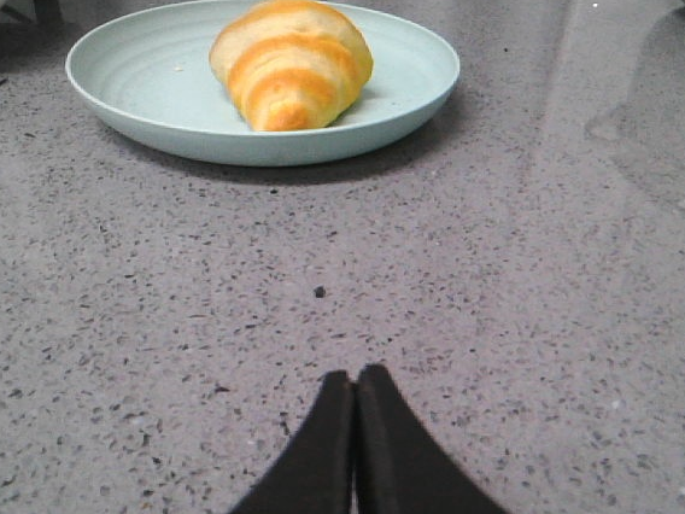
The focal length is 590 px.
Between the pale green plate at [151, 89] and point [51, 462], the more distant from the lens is the pale green plate at [151, 89].
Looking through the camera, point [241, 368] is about 174 millimeters away.
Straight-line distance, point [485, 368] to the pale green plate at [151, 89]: 239 millimeters.
